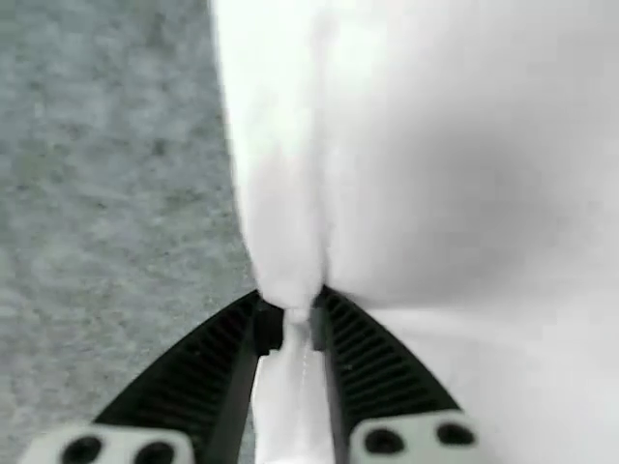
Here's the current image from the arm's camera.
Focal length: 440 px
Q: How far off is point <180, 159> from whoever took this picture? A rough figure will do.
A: Roughly 4 in
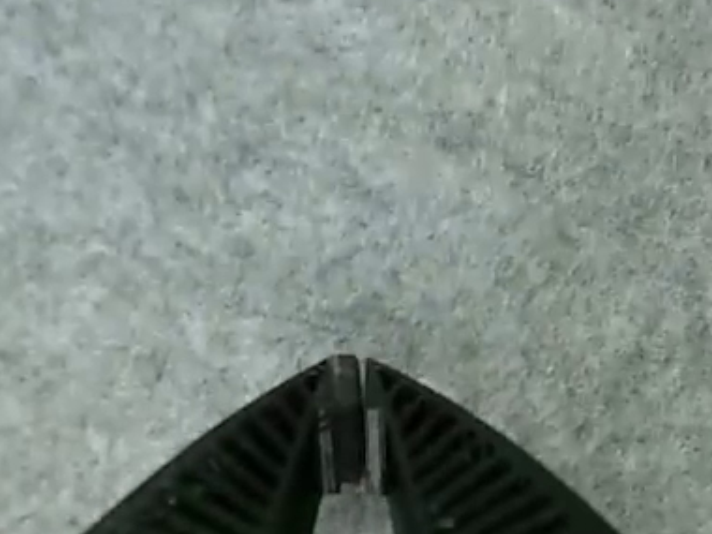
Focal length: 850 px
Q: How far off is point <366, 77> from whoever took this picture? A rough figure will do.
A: Roughly 6 in
